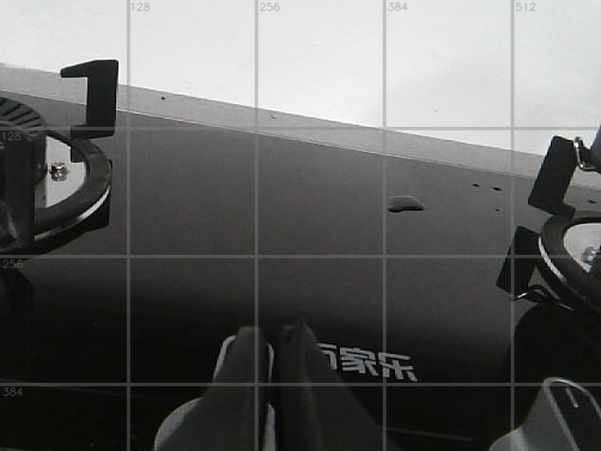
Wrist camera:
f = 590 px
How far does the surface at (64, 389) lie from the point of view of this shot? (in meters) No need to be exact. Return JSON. {"value_m": 0.20}
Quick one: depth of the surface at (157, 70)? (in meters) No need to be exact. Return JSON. {"value_m": 0.53}
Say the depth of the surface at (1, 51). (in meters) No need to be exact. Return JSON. {"value_m": 0.52}
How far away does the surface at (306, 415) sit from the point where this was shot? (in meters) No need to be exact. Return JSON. {"value_m": 0.08}
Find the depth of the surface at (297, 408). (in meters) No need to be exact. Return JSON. {"value_m": 0.09}
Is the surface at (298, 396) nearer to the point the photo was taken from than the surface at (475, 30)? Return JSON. {"value": true}
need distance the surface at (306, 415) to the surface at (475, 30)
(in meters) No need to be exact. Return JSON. {"value_m": 0.52}
